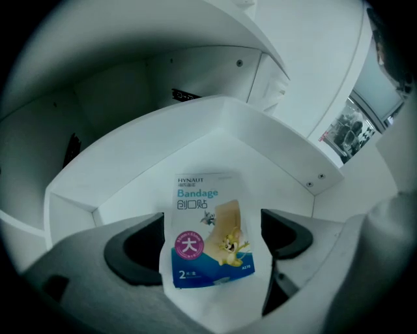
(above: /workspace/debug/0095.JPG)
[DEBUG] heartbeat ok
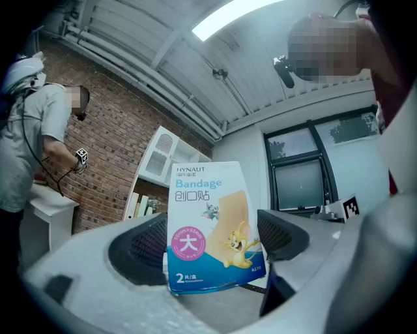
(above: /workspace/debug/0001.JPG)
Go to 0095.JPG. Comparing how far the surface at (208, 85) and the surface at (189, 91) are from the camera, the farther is the surface at (189, 91).
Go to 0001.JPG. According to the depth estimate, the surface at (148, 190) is 115.4 centimetres from the camera.
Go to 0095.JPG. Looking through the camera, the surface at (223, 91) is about 21.1 centimetres away.
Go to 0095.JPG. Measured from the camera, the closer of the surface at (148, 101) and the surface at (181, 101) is the surface at (181, 101).
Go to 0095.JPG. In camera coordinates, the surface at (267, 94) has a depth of 24.4 centimetres.
